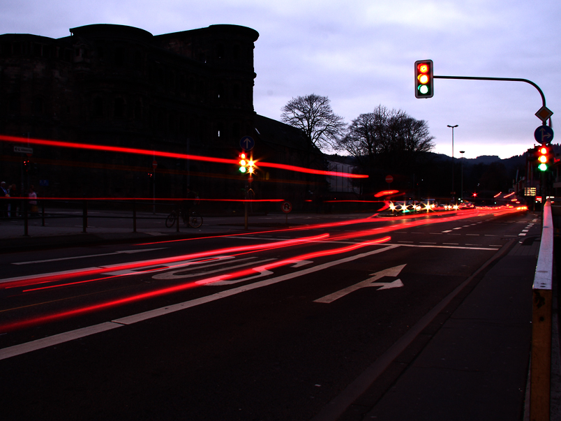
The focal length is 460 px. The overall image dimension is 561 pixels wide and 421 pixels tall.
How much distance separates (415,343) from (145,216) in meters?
29.8

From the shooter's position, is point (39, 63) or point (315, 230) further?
point (39, 63)

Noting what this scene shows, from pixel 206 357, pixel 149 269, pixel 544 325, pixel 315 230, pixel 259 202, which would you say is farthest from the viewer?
pixel 259 202

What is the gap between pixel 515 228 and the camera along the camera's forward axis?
83.3 feet

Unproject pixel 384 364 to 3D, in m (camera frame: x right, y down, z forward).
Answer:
(0.93, 1.39, 4.11)

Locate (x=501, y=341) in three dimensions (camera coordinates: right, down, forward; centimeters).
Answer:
(225, 133, 463)

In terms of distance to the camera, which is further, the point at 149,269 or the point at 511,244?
the point at 511,244

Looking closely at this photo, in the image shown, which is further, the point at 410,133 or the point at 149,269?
the point at 410,133

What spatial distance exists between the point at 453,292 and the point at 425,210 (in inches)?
1864

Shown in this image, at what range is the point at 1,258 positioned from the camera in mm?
10850

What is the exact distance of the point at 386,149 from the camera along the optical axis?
6904 cm

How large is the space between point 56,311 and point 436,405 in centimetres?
484

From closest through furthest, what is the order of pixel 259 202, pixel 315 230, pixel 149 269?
1. pixel 149 269
2. pixel 315 230
3. pixel 259 202

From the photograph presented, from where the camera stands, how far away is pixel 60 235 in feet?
47.0

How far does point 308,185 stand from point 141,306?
215 ft

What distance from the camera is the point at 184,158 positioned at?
189 feet

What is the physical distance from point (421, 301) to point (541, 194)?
1413 cm

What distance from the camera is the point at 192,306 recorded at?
6.35 meters

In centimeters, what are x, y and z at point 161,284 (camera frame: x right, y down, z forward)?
(-203, 126, 785)

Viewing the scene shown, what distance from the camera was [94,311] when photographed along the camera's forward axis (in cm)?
602

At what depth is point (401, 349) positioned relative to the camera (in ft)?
14.8

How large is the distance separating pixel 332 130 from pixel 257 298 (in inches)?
2353

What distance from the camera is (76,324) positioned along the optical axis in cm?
537
